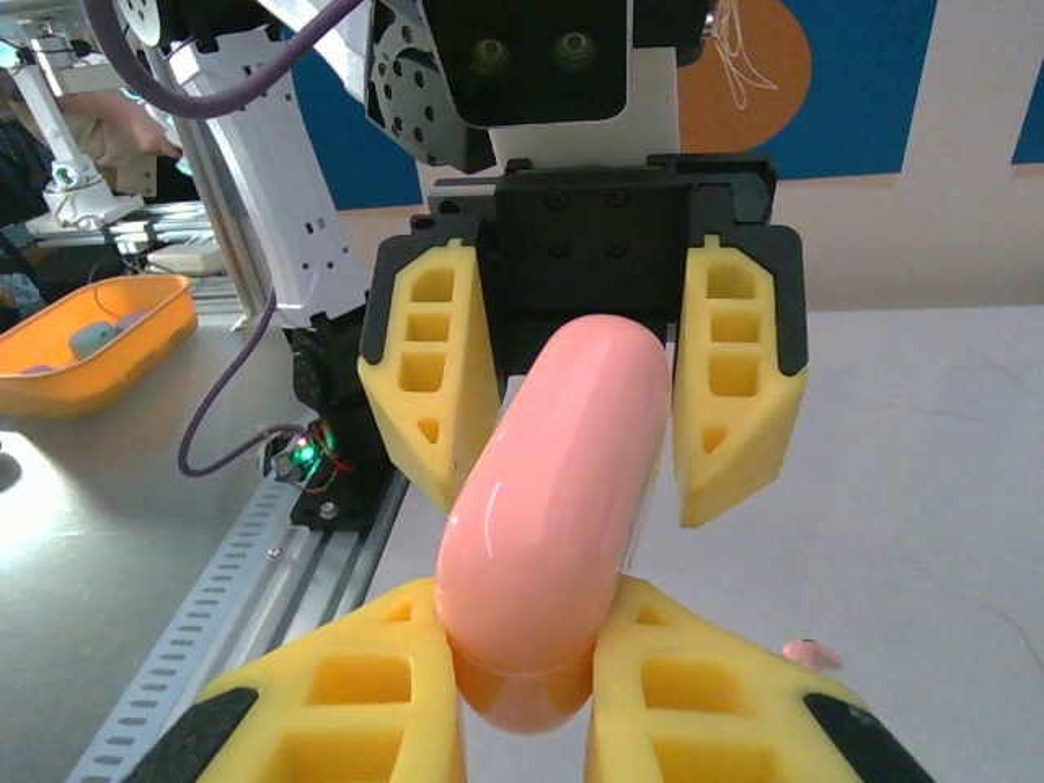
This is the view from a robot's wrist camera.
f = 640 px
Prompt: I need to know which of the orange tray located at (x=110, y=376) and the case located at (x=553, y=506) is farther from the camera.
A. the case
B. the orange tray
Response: B. the orange tray

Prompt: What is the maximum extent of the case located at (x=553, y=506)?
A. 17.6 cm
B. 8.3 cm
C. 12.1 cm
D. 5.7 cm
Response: D. 5.7 cm

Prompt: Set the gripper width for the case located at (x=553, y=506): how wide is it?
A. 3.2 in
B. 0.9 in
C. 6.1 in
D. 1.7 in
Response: B. 0.9 in

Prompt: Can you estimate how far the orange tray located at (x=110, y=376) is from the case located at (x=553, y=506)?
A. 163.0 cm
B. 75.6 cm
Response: B. 75.6 cm

